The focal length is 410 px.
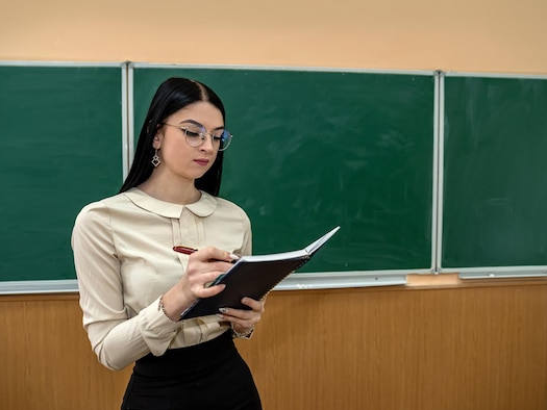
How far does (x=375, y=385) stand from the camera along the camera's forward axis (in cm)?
233

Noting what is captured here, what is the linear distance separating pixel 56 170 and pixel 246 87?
41.3 inches

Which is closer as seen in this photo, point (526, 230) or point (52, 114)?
point (52, 114)

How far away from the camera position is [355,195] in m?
2.27

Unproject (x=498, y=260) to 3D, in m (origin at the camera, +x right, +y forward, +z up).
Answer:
(1.30, 2.41, -0.32)

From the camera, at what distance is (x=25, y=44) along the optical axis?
2011 mm

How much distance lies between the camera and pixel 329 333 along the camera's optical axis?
89.8 inches

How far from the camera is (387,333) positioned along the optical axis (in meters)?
2.33

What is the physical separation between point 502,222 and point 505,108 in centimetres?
65

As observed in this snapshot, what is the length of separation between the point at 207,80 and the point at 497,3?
1.72 meters

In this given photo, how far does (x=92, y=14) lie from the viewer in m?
2.05

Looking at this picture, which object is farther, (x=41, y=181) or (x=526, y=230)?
(x=526, y=230)

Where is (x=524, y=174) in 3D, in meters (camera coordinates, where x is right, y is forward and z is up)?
(1.45, 2.39, 0.18)

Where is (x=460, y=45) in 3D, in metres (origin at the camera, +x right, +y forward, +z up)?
(1.06, 2.34, 0.91)

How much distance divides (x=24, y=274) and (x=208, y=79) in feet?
4.45

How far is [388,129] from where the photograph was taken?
2.28 m

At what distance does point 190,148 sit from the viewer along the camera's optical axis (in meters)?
1.09

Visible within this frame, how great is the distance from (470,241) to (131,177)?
1.98m

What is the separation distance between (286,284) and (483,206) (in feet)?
4.00

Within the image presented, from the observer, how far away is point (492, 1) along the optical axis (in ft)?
7.73
